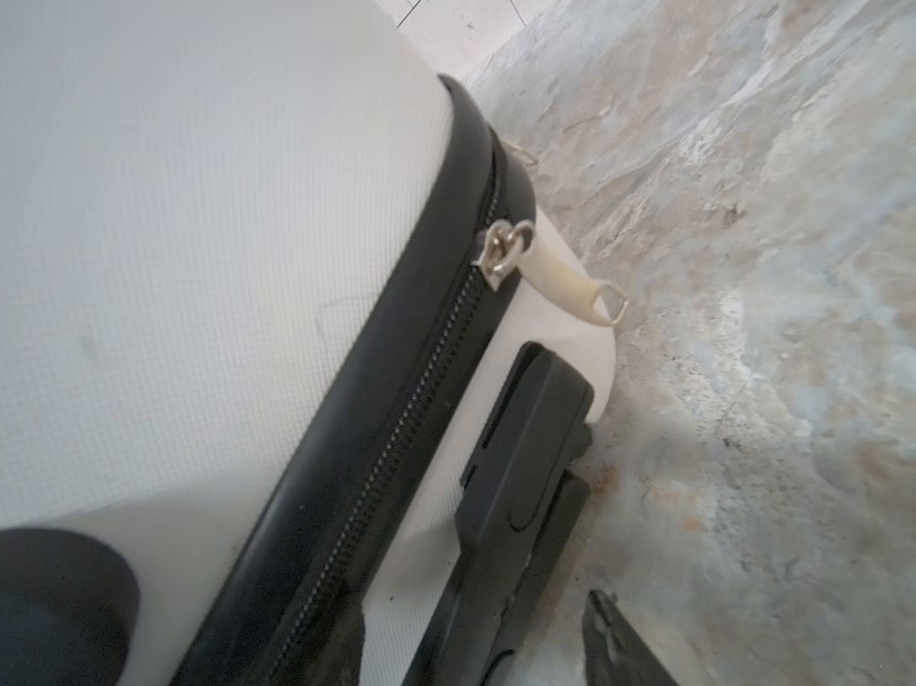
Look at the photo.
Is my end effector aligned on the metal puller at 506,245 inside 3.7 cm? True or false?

false

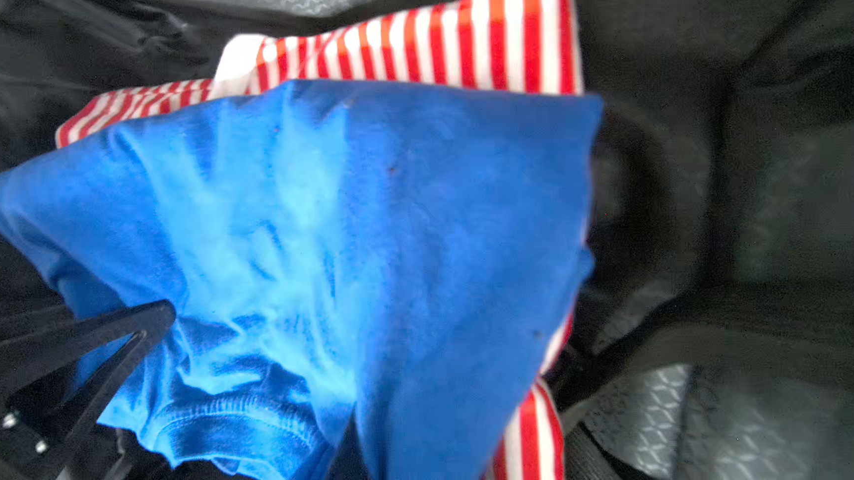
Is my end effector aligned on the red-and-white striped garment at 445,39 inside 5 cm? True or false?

false

